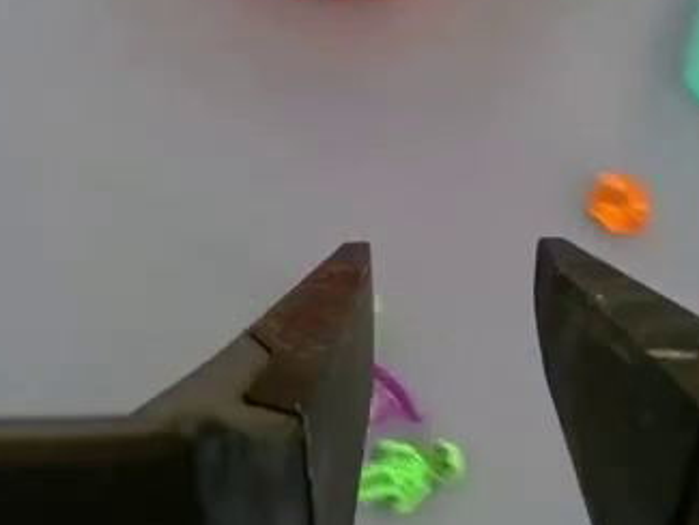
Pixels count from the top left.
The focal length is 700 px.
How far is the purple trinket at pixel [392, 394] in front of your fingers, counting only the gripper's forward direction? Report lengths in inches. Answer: I'd say 3.6 inches.
